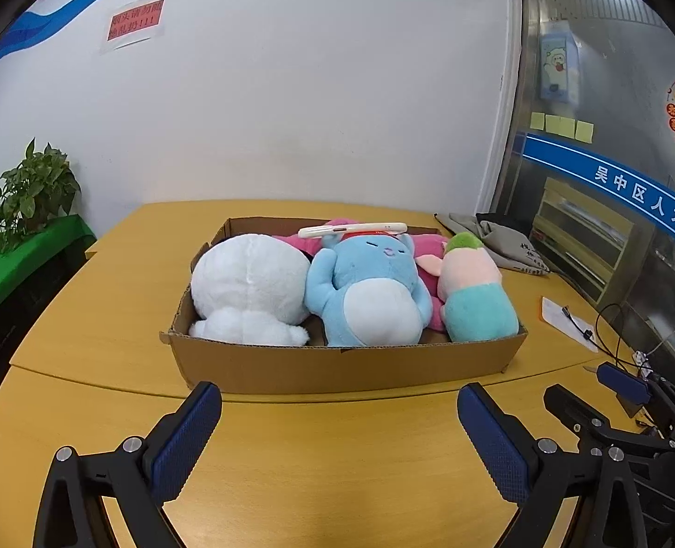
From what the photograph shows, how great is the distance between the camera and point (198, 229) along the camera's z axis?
26.89 inches

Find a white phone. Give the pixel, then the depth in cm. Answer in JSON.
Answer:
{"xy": [352, 228], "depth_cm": 37.7}

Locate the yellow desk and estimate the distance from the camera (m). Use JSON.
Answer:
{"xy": [298, 491], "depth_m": 0.208}

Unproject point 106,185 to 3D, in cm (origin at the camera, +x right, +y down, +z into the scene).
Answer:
(-86.4, -35.6, 78.5)

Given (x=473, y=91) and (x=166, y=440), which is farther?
(x=473, y=91)

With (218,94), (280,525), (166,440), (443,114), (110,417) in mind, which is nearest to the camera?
(166,440)

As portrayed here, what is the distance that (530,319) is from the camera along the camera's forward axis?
0.503 m

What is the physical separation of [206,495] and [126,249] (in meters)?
0.608

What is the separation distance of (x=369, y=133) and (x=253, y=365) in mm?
859

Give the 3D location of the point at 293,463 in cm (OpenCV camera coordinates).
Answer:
(-4.4, 18.3, 23.3)

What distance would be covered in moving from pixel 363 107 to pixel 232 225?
0.619m

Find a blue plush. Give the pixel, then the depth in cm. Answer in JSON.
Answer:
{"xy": [372, 291], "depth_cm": 32.0}

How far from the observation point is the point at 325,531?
0.175 m

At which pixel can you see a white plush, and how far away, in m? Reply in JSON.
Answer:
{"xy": [246, 286], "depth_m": 0.298}

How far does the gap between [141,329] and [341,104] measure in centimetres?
84.4

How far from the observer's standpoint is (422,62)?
2.495 ft

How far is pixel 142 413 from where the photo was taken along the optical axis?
9.57 inches

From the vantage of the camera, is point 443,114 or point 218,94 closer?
point 218,94

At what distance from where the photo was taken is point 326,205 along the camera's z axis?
37.66 inches

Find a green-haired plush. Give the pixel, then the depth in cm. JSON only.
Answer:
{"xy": [476, 291], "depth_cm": 34.6}

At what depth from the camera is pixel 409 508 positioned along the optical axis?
0.650ft

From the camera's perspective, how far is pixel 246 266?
1.002 ft
